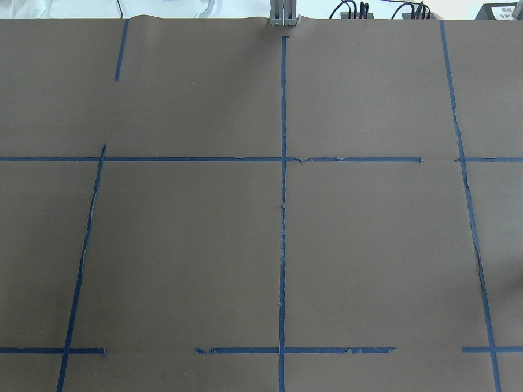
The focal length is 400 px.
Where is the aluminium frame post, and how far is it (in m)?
(282, 13), 0.990 m
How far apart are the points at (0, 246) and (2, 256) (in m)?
0.022
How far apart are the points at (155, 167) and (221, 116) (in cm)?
18.9
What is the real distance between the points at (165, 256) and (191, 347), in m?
0.186
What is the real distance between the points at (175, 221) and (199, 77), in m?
0.367
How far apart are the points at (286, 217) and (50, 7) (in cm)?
97.7
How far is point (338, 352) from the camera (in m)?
0.756
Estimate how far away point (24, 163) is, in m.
0.888
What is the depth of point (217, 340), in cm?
76.3
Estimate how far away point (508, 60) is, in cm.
99.4
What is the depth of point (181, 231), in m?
0.834
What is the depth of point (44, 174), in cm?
88.5
